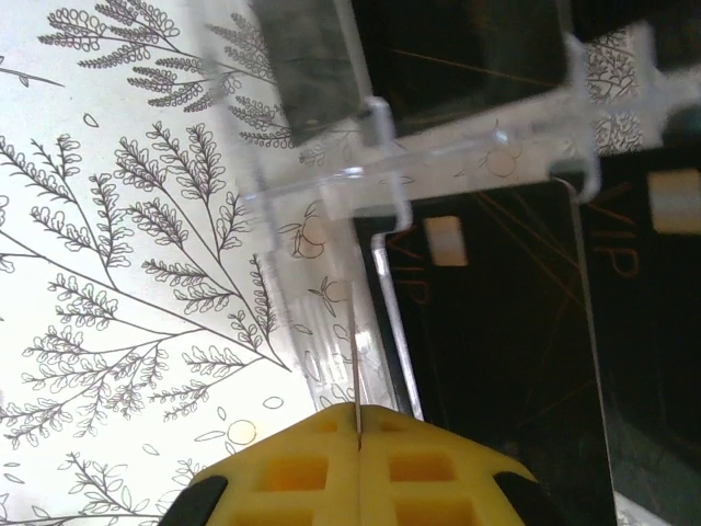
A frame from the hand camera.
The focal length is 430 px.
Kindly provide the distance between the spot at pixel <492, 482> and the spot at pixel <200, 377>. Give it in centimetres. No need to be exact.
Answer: 10 cm
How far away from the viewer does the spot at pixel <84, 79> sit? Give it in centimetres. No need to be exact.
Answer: 11 cm
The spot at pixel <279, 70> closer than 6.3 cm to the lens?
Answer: no
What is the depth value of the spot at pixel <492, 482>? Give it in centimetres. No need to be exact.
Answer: 6 cm
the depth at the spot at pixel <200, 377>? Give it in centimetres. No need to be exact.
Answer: 13 cm
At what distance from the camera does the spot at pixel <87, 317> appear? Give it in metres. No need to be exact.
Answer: 0.12 m
